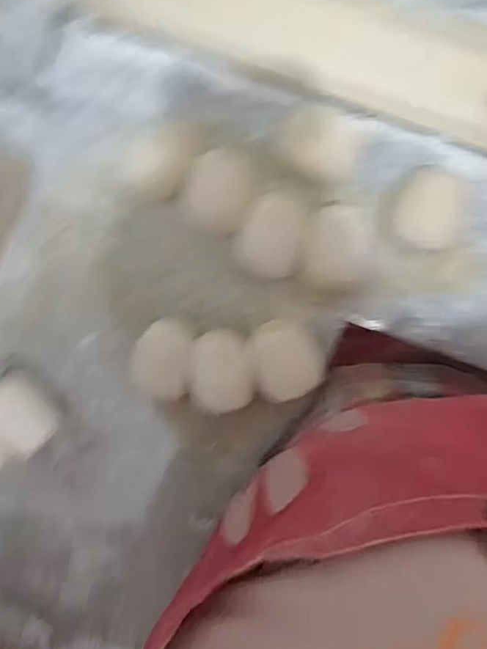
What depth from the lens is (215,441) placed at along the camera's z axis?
17.96 inches

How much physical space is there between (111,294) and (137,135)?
134 millimetres

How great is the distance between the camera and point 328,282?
420 mm

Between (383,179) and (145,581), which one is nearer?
(383,179)

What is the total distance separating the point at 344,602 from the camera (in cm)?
24.1

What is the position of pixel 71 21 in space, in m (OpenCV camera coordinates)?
(-0.140, -0.247, 0.404)

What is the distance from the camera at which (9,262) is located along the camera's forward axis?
1.448 ft

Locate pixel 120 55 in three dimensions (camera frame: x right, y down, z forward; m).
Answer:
(-0.102, -0.223, 0.413)

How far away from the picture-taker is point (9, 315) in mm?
452

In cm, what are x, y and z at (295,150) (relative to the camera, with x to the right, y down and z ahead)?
(4.1, -13.7, 40.0)

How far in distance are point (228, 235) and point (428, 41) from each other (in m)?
0.213

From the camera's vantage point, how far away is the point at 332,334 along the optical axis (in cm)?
42.9

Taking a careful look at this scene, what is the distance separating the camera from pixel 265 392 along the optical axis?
409mm

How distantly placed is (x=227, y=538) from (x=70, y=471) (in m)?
0.177

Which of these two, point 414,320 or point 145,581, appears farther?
point 145,581

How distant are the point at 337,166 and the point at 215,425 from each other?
0.788 feet

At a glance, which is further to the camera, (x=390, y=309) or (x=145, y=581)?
(x=145, y=581)

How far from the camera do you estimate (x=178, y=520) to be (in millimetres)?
460

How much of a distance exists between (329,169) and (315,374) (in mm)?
162

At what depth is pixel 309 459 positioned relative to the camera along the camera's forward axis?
1.118 feet

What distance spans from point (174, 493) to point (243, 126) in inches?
12.53
